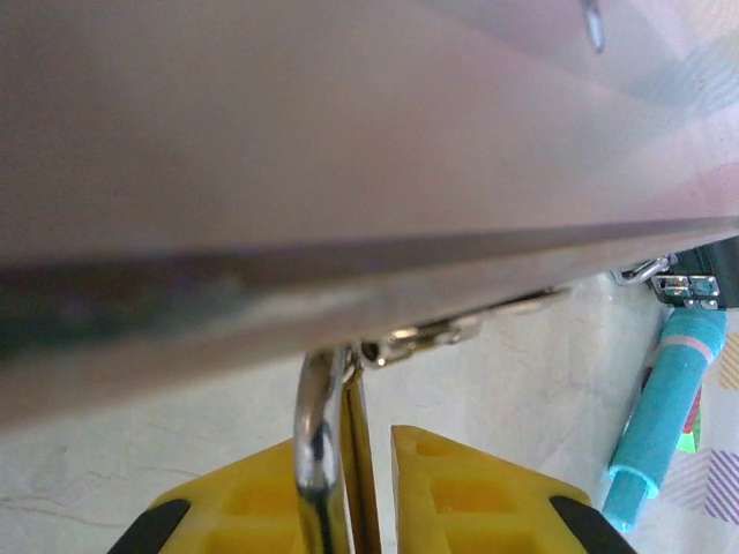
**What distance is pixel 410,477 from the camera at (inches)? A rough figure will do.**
3 in

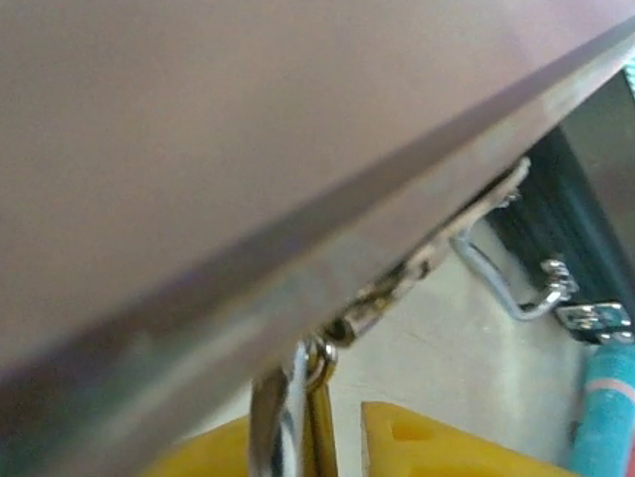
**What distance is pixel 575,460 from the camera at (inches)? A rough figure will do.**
15 in

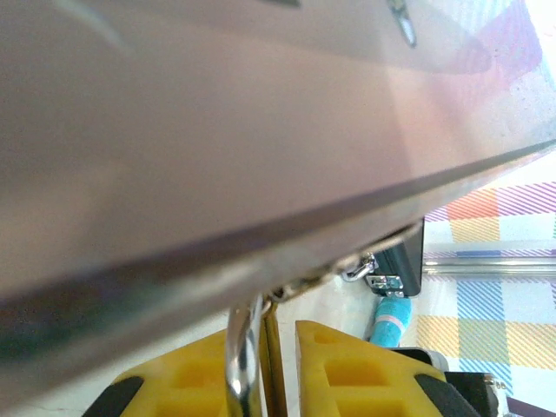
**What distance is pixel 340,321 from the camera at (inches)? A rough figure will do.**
15 in

